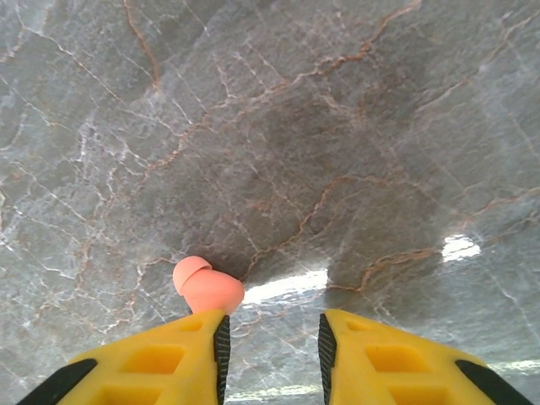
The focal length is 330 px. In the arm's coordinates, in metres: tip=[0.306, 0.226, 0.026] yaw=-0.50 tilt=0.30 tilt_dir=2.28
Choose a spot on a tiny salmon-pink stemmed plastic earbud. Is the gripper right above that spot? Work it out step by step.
Tiny salmon-pink stemmed plastic earbud: at (207, 288)
Spot straight below the gripper: (284, 300)
Error right in the image ≈ -0.021 m
Error up in the image ≈ 0.005 m
Image right, in the arm's axes = (cos(yaw), sin(yaw)) = (cos(-0.50), sin(-0.50)) = (0.878, -0.479)
Image up, in the arm's axes = (-sin(yaw), cos(yaw)) = (0.479, 0.878)
Move = error right * image right + error up * image up = -0.021 * (0.878, -0.479) + 0.005 * (0.479, 0.878) = (-0.016, 0.014) m
New position = tip + move = (0.306, 0.226) + (-0.016, 0.014) = (0.290, 0.240) m
Distance to move = sqrt((-0.016)^2 + 0.014^2) = 0.021 m
Lined up (within 0.02 m)? 0.021 >= 0.02, so no
